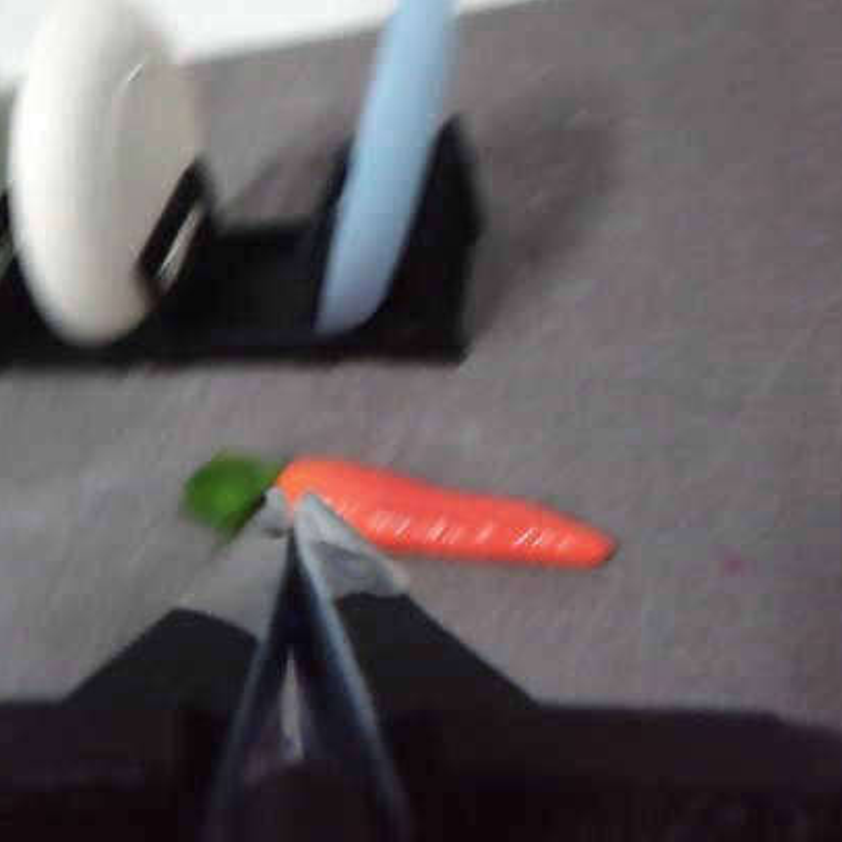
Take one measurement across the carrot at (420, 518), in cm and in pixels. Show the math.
Actual span ≈ 13.9 cm
Edge pixels: (276, 486), (607, 560)
Span in the image = √((607 − 276)² + (560 − 486)²) = 339 px
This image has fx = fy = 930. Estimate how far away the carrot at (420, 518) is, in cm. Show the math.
Distance = focal length × actual span / span in the image = 930 × 13.9 / 339 = 38.1 cm
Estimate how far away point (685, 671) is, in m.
0.338
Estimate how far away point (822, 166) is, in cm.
50.0
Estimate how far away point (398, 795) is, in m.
0.070
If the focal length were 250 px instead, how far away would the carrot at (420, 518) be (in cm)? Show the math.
Distance = focal length × actual span / span in the image = 250 × 13.9 / 339 = 10.3 cm
